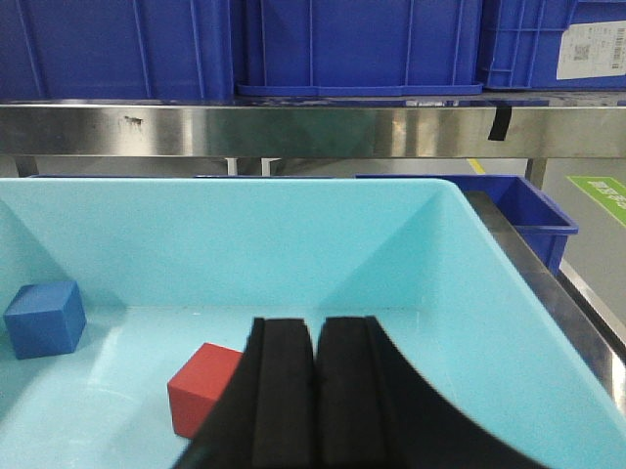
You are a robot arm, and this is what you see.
> What's the camera's distance to the pale turquoise tub at <411, 245>? Use a full sentence.
Seen from the camera, the pale turquoise tub at <411, 245> lies at a depth of 13.5 in.
> Please tell me the depth of the red cube at <198, 401> as seen from the camera. Use a full sentence.
The red cube at <198, 401> appears at a camera distance of 9.5 in.
> What's the camera's distance to the small blue cube at <44, 317>? Use a full sentence.
The small blue cube at <44, 317> has a depth from the camera of 12.0 in.
> Are the camera and the point at <157, 438> less than 20 in apart?
yes
> Please report the distance between the lens and the point at <326, 403>. Use a full sentence.
The distance between the lens and the point at <326, 403> is 3.1 in.
> the point at <341, 77> or the point at <290, 336> nearer to camera
Use a full sentence.
Of the point at <341, 77> and the point at <290, 336>, the one in front from the camera's view is the point at <290, 336>.
